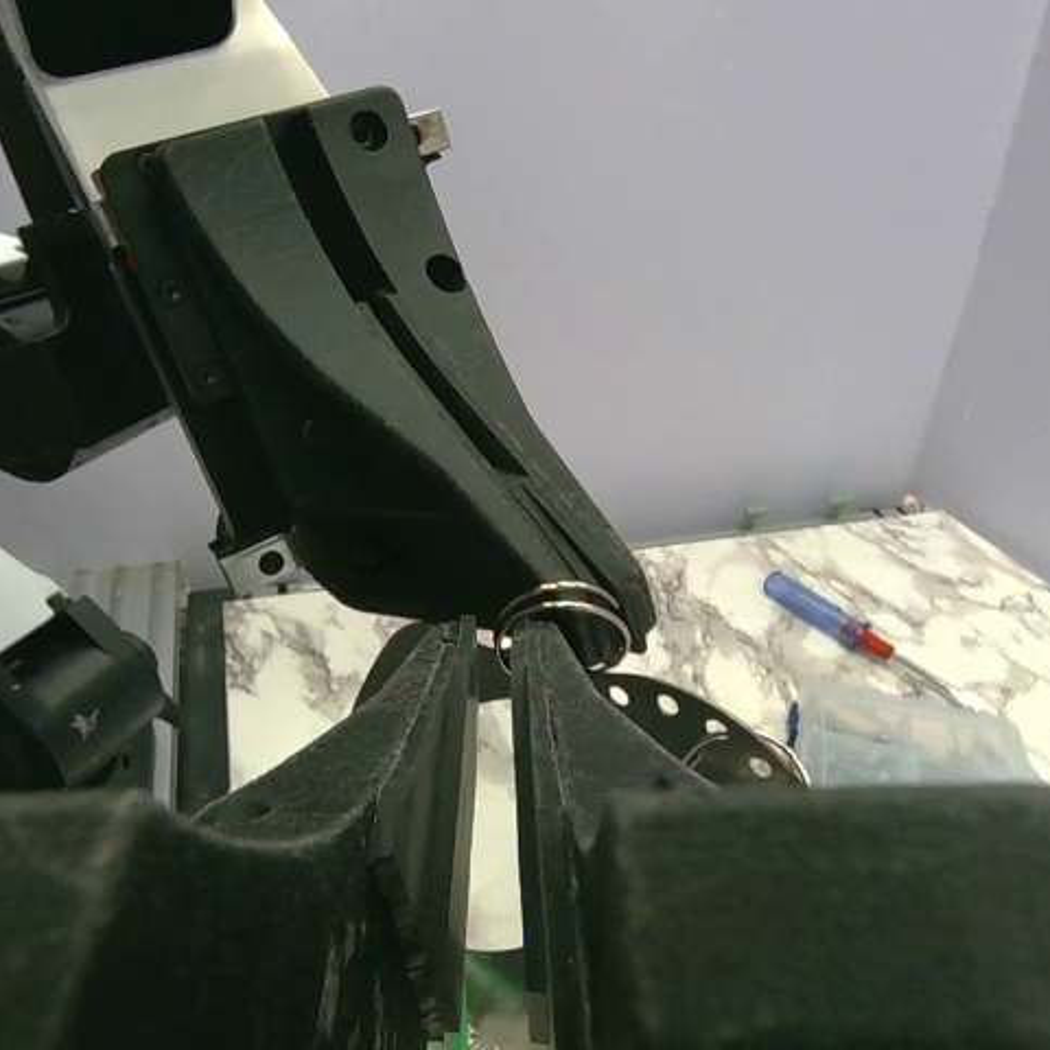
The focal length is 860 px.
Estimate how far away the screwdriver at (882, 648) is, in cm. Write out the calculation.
Actual span: about 16.1 cm
Opposite edges: (766, 582), (952, 689)
Span in pixels = sqrt((952 - 766)^2 + (689 - 582)^2) = 215 px
Depth = focal length * actual span / span in pixels = 860 * 16.1 / 215 = 64.4 cm
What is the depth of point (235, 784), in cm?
51.6
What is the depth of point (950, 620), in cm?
71.0
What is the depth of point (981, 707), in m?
0.614
